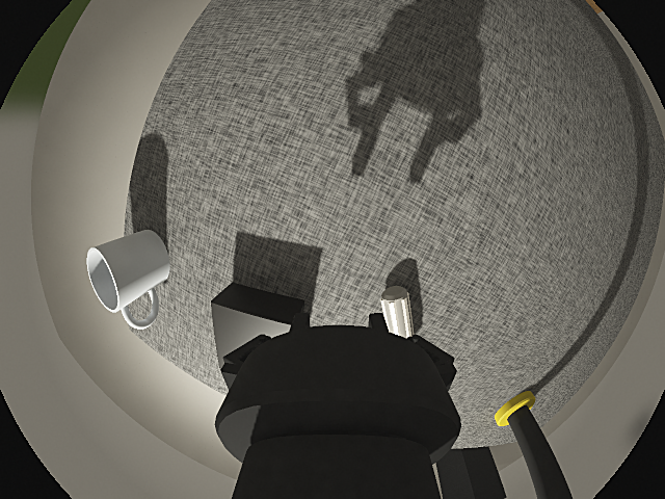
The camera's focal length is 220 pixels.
Q: To get the tool pointing straight at the mug near column 129, row 272, which way do I go and by how much?
A: 204mm left, then 17mm up
Q: Is the box near column 249, row 316 leftward or rightward of the gripper?
A: left
Q: What's nearer the fingertips, the surface at column 317, row 92 or the screwdriver near column 397, row 311?
A: the screwdriver near column 397, row 311
Q: Determine if the end effector, advanced 20mm along its pointing direction, would still be short of the box near column 249, row 316. True or false?
A: true
Q: For the fingers to point straight at the surface at column 245, row 63, how much horizontal and vertical travel is needed?
A: 91mm left, then 214mm up
Q: Determine whether the surface at column 420, row 77 is within 100mm of the end-effector fingertips. True or false?
A: false
Q: Along the approach axis only, how far from the fingertips to the mug near column 129, row 272?
A: 19mm
